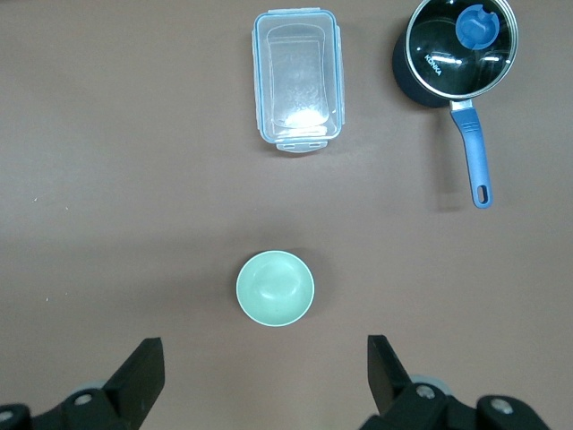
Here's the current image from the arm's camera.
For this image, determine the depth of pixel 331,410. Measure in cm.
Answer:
Around 66.9 centimeters.
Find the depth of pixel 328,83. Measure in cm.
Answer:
Around 55.7 centimeters.
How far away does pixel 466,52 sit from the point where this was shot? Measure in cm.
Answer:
Around 53.8 centimeters.
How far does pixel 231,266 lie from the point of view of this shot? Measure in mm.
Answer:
Around 645 millimeters.
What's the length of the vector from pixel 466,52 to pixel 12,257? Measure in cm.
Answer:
Around 87.4 centimeters.
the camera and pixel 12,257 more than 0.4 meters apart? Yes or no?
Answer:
Yes.
